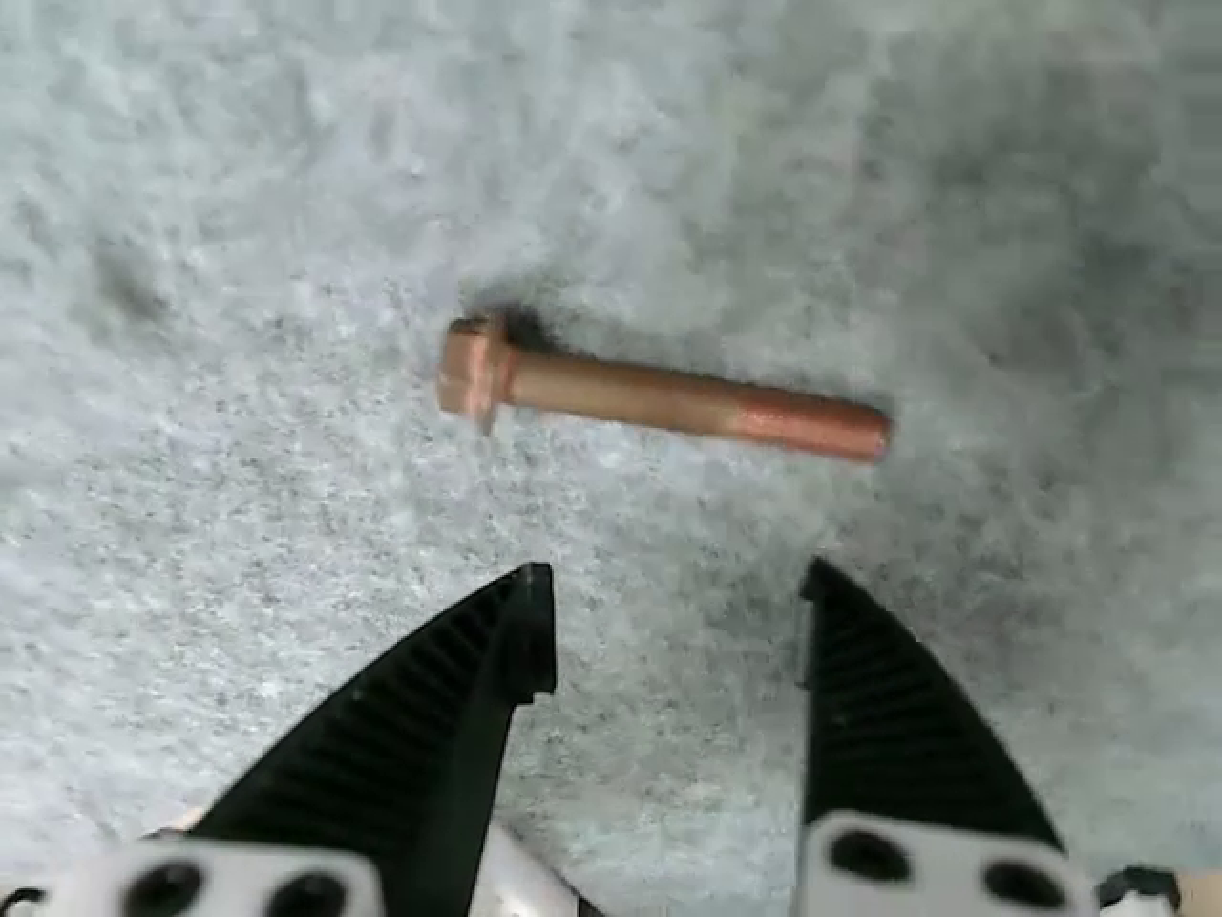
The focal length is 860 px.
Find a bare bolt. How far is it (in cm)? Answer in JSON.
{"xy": [659, 400], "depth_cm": 14.7}
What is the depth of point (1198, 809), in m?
0.210
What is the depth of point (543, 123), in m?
0.128
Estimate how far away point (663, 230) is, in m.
0.136
